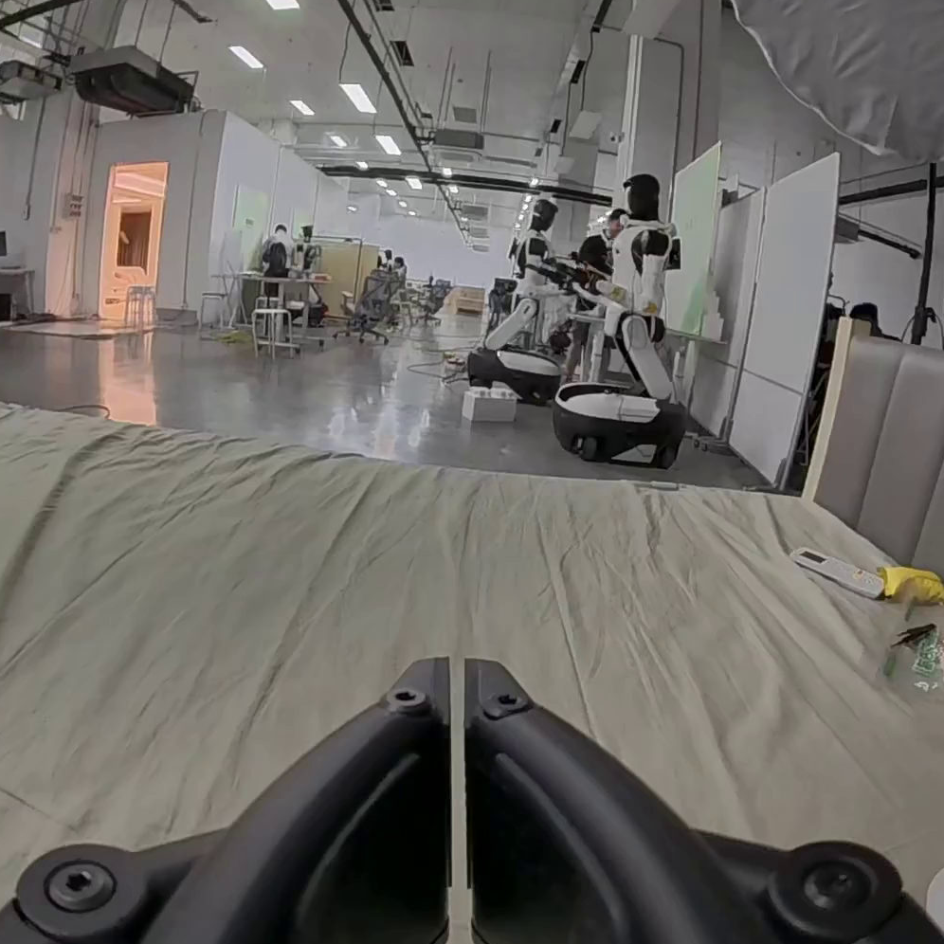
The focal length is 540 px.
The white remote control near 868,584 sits 60 centimetres from the camera.
